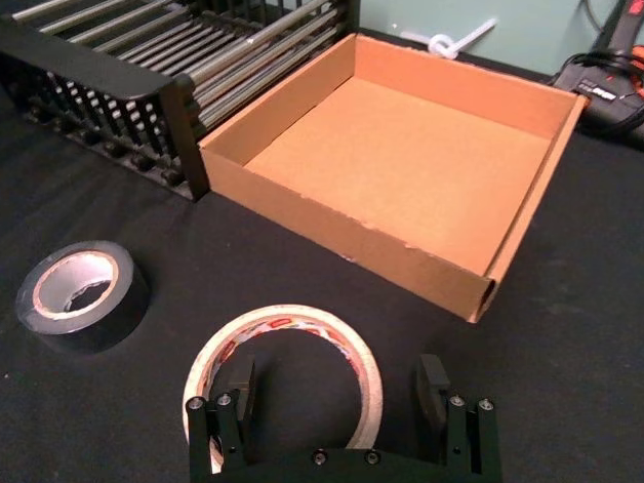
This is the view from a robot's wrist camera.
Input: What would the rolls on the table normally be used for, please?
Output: They are rolls of tape, normally used for sticking, sealing or binding things together.
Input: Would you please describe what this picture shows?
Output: A black gripper is over a dark cloth-covered table holding two rolls of tape, an open, empty cardboard box and a black rack with metal rollers, with part of a black and orange tool at the upper right.
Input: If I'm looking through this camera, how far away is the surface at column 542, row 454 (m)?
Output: 0.17 m
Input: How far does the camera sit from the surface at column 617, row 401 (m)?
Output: 0.19 m
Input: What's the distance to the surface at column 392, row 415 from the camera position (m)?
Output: 0.19 m
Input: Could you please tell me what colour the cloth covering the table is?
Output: Black.
